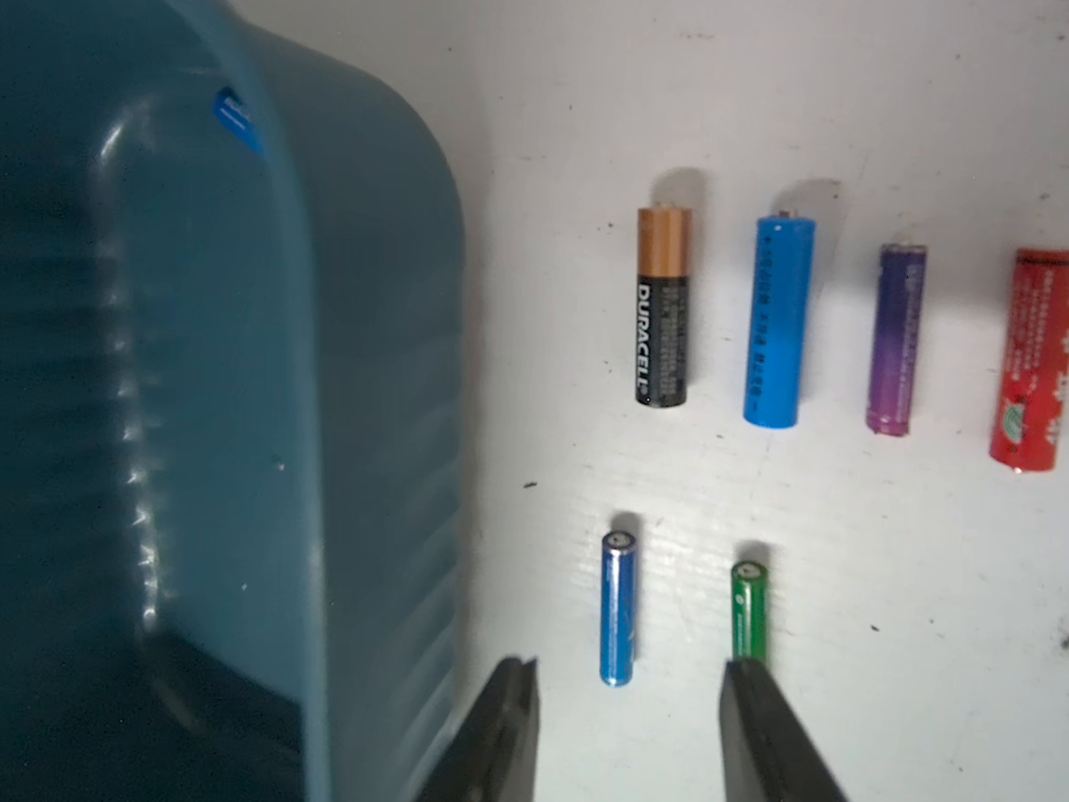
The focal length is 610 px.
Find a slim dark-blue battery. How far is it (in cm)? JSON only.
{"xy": [615, 546], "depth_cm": 17.6}
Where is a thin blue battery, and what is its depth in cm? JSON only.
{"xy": [785, 235], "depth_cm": 14.4}
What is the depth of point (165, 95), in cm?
18.5
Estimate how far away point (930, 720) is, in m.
0.171
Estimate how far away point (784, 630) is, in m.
0.176
